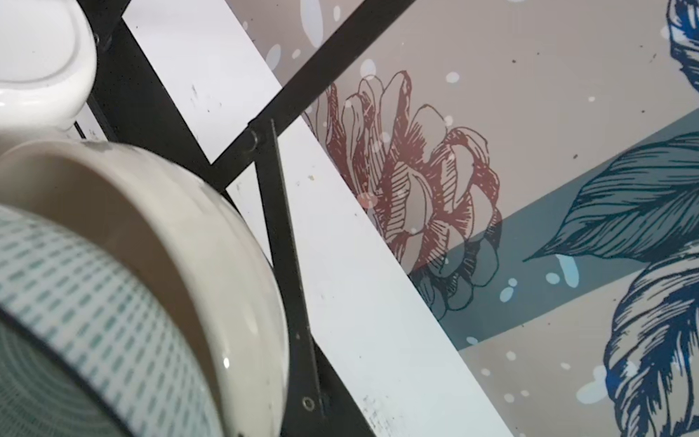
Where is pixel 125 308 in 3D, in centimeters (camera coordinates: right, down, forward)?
(-3.5, 1.3, 6.9)

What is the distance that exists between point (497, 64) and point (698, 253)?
201mm

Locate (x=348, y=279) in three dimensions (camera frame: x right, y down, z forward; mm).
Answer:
(-5, 44, 384)

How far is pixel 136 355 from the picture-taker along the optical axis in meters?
0.064

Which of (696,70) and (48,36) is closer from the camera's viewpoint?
(48,36)

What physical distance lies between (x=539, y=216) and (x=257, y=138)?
35.6cm

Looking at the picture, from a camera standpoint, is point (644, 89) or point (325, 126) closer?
point (644, 89)

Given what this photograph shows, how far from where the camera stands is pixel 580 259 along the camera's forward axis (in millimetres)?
480

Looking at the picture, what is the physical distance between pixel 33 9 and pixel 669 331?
506 mm

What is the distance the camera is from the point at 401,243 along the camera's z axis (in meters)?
0.544

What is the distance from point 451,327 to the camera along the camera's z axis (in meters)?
0.543

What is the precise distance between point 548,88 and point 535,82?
11 millimetres

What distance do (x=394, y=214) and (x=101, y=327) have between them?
0.485 meters

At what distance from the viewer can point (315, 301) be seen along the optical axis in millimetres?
338

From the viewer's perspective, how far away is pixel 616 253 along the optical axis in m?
0.469

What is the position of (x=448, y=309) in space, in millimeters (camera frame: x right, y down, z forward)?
(93, 87, 539)

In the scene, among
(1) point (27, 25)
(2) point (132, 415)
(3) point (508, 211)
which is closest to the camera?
(2) point (132, 415)

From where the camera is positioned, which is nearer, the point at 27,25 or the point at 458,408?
the point at 27,25

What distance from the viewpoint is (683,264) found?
17.86 inches

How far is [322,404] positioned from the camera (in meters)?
0.211

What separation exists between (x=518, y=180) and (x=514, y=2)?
0.144m

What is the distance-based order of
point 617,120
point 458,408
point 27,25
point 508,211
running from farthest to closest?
point 508,211, point 617,120, point 458,408, point 27,25

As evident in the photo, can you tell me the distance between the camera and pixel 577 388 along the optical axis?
0.507 meters
